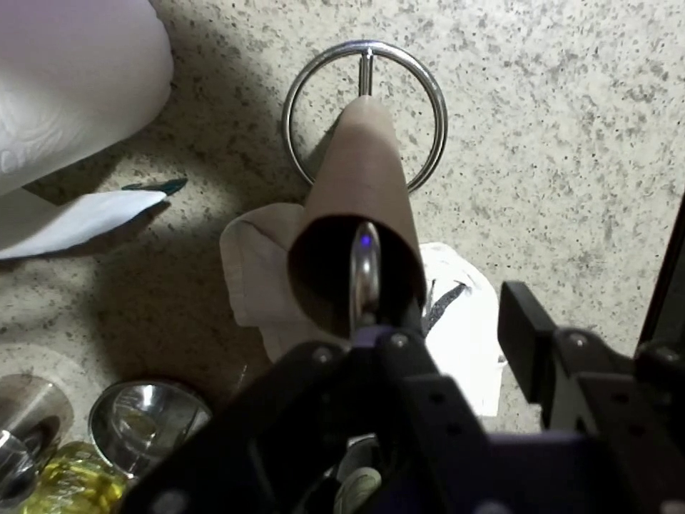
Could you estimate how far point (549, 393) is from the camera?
~128 millimeters.
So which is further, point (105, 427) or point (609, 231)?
Point (105, 427).
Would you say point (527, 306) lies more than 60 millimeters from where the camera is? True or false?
True.
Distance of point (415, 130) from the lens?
~430 millimeters.
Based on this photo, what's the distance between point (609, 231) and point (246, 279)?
~324 millimeters.
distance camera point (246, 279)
~465 millimeters.
